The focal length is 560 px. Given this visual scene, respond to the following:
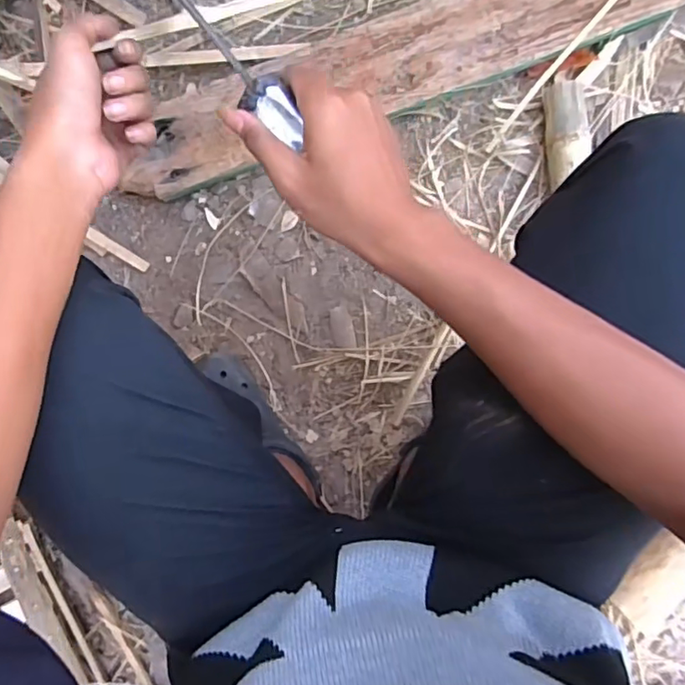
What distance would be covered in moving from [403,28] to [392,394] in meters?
0.443

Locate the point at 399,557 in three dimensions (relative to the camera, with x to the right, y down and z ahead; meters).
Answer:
(0.038, 0.161, 0.441)

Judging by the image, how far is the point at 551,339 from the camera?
0.331m

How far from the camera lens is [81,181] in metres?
0.311

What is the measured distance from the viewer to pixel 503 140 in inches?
28.34

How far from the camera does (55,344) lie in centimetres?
32.1

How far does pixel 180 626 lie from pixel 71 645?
1.266 feet

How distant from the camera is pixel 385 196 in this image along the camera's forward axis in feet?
1.152

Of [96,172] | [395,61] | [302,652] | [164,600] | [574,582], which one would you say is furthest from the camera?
[395,61]

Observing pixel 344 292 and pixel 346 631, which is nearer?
pixel 346 631

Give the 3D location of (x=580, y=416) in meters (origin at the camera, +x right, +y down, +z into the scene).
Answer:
(0.128, 0.040, 0.339)

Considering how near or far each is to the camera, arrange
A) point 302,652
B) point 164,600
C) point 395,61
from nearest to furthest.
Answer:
point 302,652
point 164,600
point 395,61

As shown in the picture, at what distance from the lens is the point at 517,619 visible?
43.1 centimetres

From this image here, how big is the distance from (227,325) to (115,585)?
1.259ft

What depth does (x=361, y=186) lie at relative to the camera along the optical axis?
0.346m

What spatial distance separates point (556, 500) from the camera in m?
0.459

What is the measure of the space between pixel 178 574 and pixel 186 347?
37.0 centimetres

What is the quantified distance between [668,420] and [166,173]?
59.3 centimetres

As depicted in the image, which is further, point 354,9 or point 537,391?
point 354,9

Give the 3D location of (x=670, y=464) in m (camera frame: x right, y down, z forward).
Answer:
(0.164, 0.062, 0.320)

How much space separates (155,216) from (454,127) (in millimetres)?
406

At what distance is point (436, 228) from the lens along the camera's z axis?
352 millimetres

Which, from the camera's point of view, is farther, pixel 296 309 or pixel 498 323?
pixel 296 309
